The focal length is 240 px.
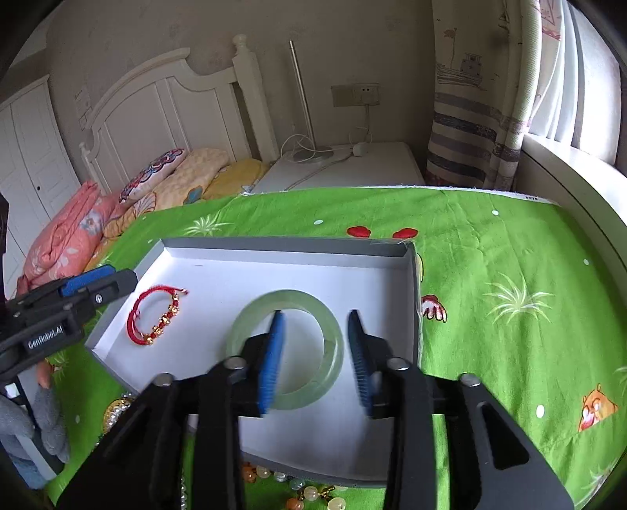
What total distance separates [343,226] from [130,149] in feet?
4.875

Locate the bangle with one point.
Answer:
(285, 349)

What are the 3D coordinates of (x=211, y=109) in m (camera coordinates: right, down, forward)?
(-0.452, -0.654, 0.835)

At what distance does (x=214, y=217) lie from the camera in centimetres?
33.1

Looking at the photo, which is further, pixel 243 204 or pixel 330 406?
pixel 243 204

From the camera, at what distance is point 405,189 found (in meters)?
0.300

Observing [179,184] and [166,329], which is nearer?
[166,329]

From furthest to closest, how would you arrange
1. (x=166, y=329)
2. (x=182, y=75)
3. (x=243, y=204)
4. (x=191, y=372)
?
(x=182, y=75), (x=243, y=204), (x=166, y=329), (x=191, y=372)

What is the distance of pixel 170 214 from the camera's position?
387mm

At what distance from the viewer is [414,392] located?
0.205ft

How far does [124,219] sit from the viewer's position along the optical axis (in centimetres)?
78.3

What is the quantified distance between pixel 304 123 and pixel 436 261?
880 millimetres

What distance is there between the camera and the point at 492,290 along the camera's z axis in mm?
168

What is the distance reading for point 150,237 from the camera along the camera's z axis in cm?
34.3

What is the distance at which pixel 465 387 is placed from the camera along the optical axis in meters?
0.061

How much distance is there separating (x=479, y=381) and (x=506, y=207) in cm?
29.2

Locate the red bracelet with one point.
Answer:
[157, 316]

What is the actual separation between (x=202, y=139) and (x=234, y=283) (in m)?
1.029

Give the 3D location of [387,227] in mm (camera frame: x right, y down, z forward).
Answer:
(78, -35, 252)
